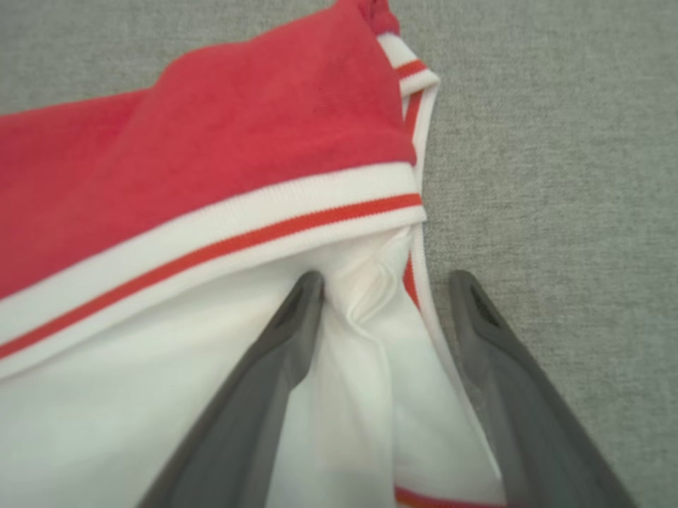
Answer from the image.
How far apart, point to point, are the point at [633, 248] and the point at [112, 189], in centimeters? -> Somewhere around 14.0 centimeters.
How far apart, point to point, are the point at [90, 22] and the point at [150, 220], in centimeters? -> Somewhere around 8.8 centimeters.
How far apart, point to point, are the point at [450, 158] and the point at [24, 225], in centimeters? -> Somewhere around 12.0 centimeters.
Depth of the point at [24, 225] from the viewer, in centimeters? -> Roughly 10.0 centimeters from the viewpoint.
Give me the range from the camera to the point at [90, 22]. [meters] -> Around 0.122 meters.
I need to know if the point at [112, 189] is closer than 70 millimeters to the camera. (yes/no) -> No.
